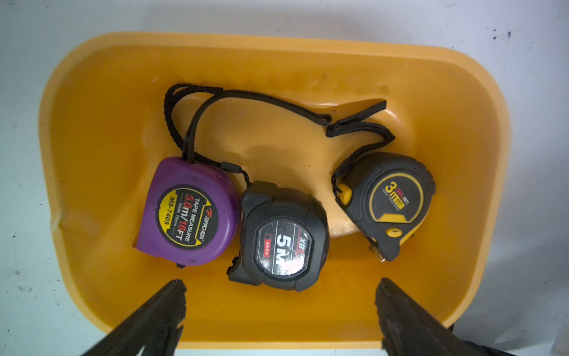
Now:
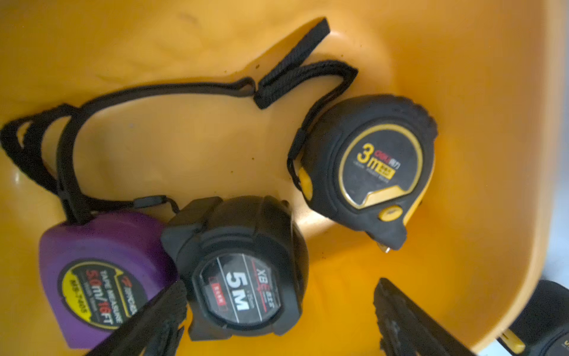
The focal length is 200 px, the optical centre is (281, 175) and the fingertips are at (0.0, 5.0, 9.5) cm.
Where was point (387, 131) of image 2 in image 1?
[407, 178]
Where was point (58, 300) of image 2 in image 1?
[153, 208]
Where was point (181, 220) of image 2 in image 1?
[257, 188]
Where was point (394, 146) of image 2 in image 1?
[408, 189]
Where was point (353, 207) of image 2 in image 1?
[373, 219]
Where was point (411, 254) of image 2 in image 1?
[396, 271]
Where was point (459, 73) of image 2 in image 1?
[455, 161]
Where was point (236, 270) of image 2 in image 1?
[286, 234]
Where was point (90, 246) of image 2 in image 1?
[199, 179]
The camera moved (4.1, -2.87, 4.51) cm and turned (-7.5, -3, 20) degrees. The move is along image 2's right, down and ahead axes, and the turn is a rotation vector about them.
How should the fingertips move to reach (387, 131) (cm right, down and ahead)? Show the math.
Same point in image 1: (407, 178)
Lens distortion: small, but non-square pixels can throw off triangulation
Depth by eye ≈ 8.5 cm
Right of the camera = (x - centre x) * depth / focal length = (387 - 281) * 8.5 / 200 = 4.5 cm
Down from the camera = (y - centre y) * depth / focal length = (131 - 175) * 8.5 / 200 = -1.9 cm
From the fingertips = (right, down, depth) - fingertips = (4.5, -1.9, 8.5) - (0.0, 5.0, 9.5) = (4.5, -6.9, -1.0) cm
Between the fingers? no
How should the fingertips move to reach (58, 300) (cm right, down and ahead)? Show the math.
Same point in image 1: (153, 208)
Lens distortion: small
With the camera's turn undone = (153, 208) rotated by (7.5, 3, -20) degrees = (184, 219)
Shift in x = 184 - 58 = 126 px
Pixels from centre = 184 - 281 = -97 px
Depth = (focal length * move right - pixels from centre * move ahead) / shift = (200 * 4.1 - (-97) * 4.51) / 126 = (820 - (-437.47)) / 126 = 1257.47 / 126 = 10.0 cm
Right of the camera ≈ -11.2 cm
Down from the camera ≈ 5.9 cm
From the fingertips = (right, down, depth) - fingertips = (-11.2, 5.9, 10.0) - (0.0, 5.0, 9.5) = (-11.2, 0.9, 0.5) cm
Between the fingers? no
